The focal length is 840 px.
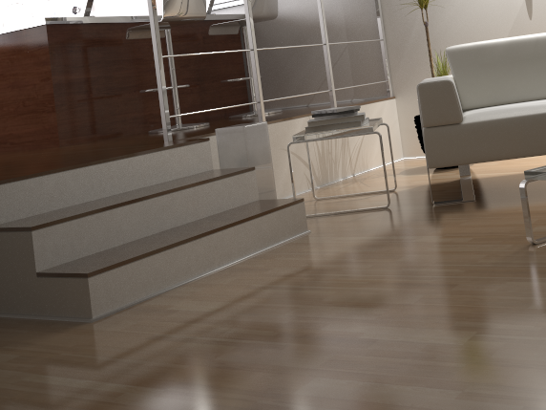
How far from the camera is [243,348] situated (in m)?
2.31

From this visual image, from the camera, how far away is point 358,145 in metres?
5.54

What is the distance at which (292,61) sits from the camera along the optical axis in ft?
21.1

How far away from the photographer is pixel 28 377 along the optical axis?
237 centimetres

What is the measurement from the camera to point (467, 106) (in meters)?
4.29

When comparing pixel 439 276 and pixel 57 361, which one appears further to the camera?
pixel 439 276

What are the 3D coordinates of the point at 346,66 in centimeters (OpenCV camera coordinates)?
(54, -101, 615)

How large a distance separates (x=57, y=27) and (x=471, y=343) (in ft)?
12.8

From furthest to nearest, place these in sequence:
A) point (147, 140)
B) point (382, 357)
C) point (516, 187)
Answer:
point (147, 140) > point (516, 187) > point (382, 357)

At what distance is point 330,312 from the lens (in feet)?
8.18

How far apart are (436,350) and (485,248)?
39.4 inches

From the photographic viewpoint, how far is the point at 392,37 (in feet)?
19.2

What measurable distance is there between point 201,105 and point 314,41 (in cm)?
97

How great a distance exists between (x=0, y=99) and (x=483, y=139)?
325 cm

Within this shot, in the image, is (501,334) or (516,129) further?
(516,129)

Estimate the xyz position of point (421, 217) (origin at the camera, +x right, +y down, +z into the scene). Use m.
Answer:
(0.65, 0.06, 3.71)

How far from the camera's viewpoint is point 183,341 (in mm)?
2456

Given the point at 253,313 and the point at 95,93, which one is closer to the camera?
the point at 253,313

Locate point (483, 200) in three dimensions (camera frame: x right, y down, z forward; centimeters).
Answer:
(98, -2, 390)

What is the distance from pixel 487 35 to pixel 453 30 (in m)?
0.25

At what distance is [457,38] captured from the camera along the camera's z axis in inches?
219

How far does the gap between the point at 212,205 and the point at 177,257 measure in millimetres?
561

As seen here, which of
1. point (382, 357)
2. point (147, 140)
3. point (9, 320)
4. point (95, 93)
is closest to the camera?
point (382, 357)
